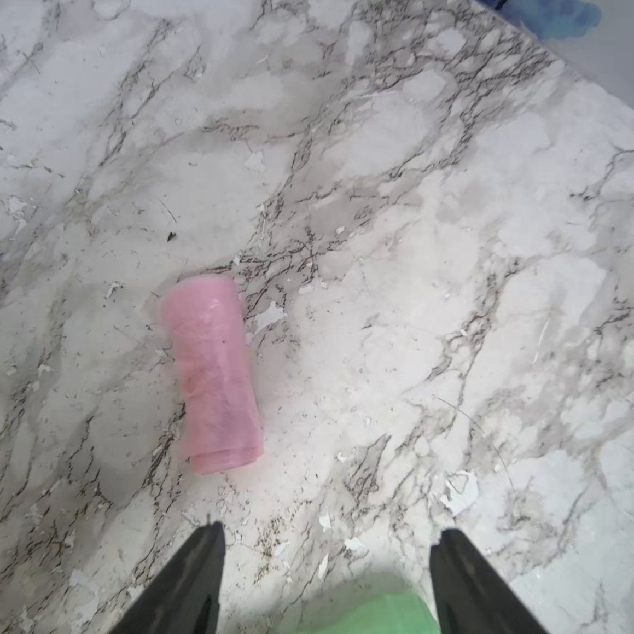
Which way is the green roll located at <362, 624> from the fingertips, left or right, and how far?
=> Roughly 2.0 cm right for the green roll located at <362, 624>.
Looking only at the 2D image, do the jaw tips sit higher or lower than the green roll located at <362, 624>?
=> In the 2D image, the jaw tips appear higher than the green roll located at <362, 624>.
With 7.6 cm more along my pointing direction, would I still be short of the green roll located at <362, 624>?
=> No.
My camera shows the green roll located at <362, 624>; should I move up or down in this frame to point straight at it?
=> Down, in the image.
